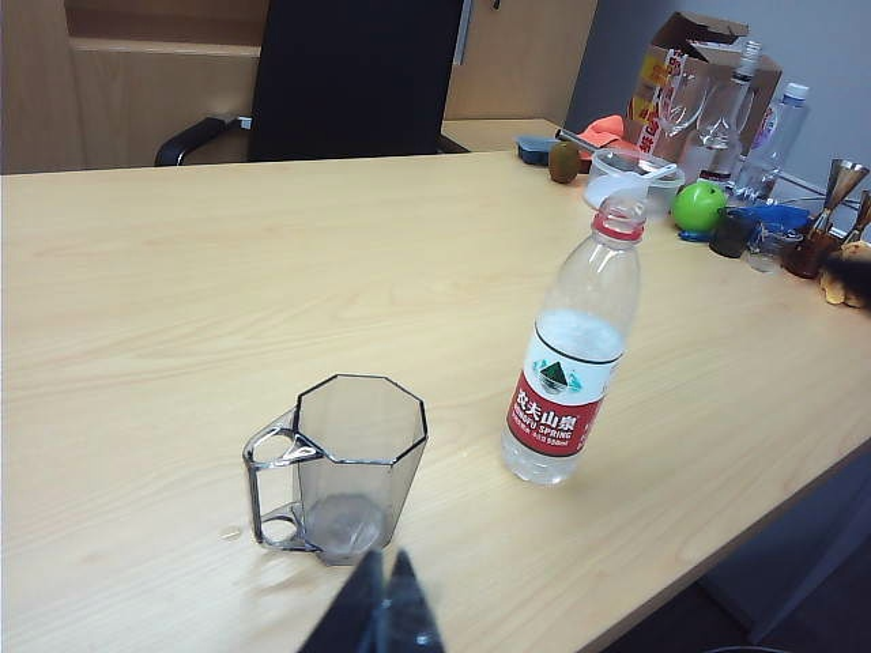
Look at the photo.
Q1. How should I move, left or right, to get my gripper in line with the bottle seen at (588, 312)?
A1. My answer: right.

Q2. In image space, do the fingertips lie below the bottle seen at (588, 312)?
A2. Yes.

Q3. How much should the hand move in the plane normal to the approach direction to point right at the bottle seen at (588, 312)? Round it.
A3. The gripper should go 10 centimeters right and 11 centimeters down.

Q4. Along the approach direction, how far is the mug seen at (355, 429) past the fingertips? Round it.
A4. It's 26 centimeters.

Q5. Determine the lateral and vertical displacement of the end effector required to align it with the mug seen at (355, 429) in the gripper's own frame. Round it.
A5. Aligning the claw with the mug seen at (355, 429) in the end effector's frame takes 5 centimeters left and 17 centimeters down.

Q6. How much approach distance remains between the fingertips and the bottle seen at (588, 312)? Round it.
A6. 29 centimeters ahead.

